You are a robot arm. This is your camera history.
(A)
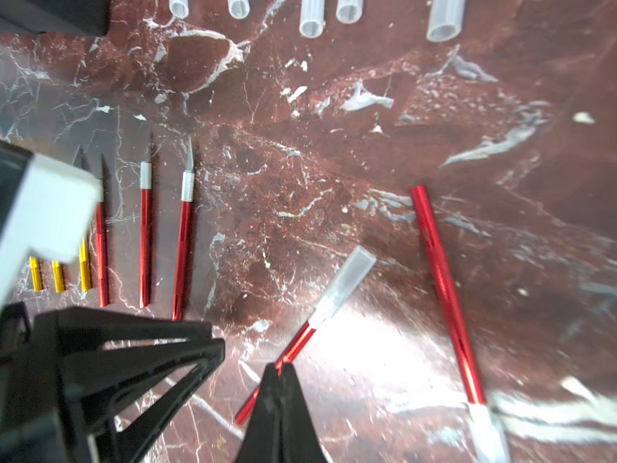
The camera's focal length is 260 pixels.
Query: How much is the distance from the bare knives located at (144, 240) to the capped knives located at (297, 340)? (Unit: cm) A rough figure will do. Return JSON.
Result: {"value_cm": 15}
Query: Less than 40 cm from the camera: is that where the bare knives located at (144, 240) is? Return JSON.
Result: {"value": true}
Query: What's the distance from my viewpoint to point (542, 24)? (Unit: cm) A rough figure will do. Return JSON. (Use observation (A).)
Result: {"value_cm": 12}
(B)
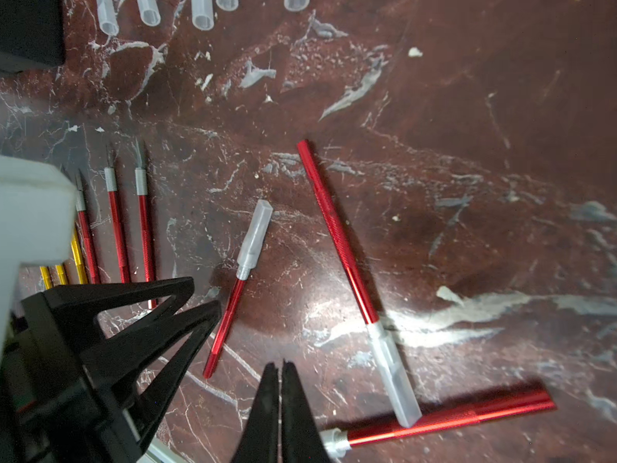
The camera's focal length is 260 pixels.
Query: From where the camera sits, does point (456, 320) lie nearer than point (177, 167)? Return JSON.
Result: {"value": true}
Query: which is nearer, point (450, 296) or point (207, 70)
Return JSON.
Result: {"value": "point (450, 296)"}
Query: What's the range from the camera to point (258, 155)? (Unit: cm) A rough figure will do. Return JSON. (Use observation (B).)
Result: {"value_cm": 16}
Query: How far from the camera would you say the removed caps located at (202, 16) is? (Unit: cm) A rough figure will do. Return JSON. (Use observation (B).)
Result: {"value_cm": 15}
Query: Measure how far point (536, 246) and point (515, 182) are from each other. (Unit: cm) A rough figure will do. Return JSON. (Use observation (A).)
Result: {"value_cm": 3}
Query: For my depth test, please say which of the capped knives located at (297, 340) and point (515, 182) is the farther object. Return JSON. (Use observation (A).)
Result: {"value": "capped knives located at (297, 340)"}
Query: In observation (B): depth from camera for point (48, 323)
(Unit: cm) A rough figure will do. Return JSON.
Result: {"value_cm": 11}
